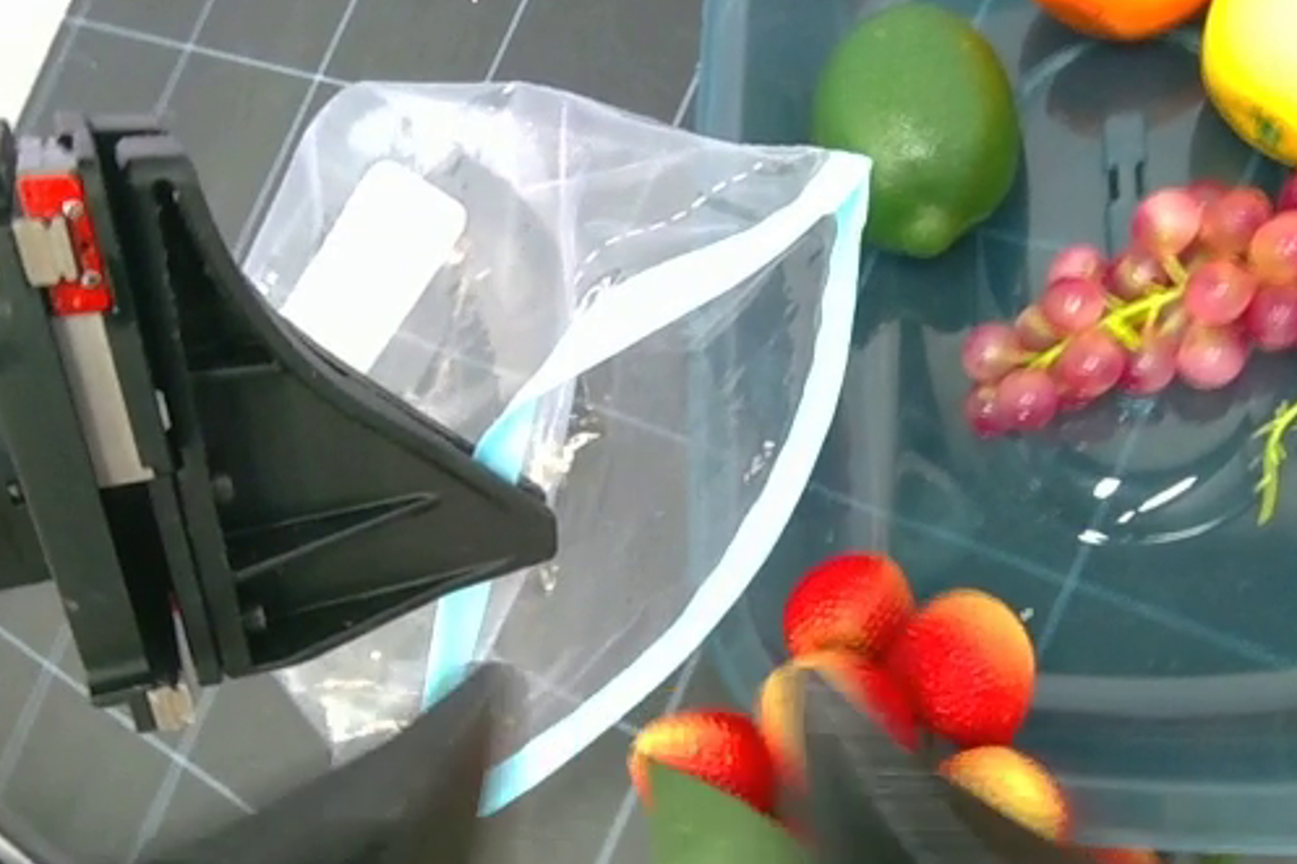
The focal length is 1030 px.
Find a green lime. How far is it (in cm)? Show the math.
Pixel: (914, 90)
Opposite edges: (864, 21), (974, 225)
Apparent size = √((974 - 864)² + (225 - 21)²) = 232 px
Real size ≈ 7.6 cm
Depth = focal length × real size / apparent size = 1030 × 7.6 / 232 = 33.7 cm
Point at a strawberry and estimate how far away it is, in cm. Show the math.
Pixel: (961, 659)
Opposite edges: (926, 604), (1013, 735)
Apparent size = √((1013 - 926)² + (735 - 604)²) = 157 px
Real size ≈ 3.9 cm
Depth = focal length × real size / apparent size = 1030 × 3.9 / 157 = 25.6 cm
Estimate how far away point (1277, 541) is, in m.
0.311
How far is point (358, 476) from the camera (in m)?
0.211
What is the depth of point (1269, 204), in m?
0.325
